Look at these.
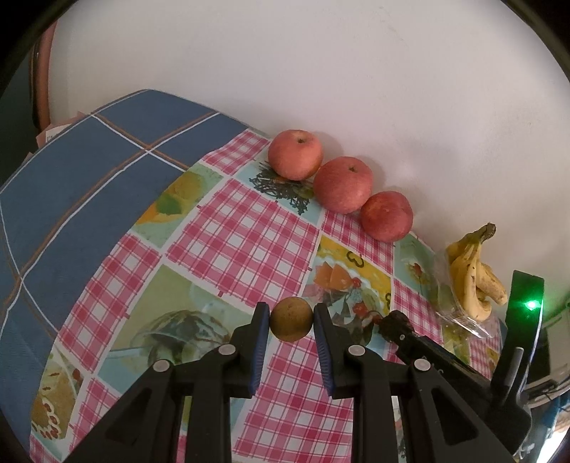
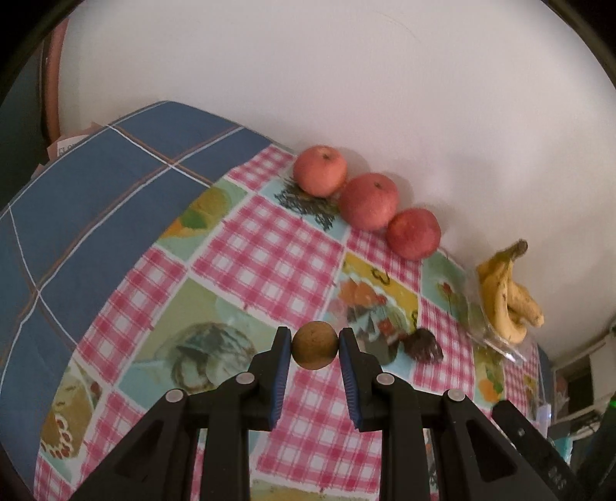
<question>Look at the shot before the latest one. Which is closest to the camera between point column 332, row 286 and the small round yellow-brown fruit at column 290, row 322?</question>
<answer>the small round yellow-brown fruit at column 290, row 322</answer>
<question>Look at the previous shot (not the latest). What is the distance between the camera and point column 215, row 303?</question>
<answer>17.0 cm</answer>
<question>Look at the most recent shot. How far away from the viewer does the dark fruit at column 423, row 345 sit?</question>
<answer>20.9 cm</answer>
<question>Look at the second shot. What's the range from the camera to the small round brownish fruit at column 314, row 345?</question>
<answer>11.5 cm</answer>
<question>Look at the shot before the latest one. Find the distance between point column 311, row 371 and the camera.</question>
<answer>17.2 cm</answer>
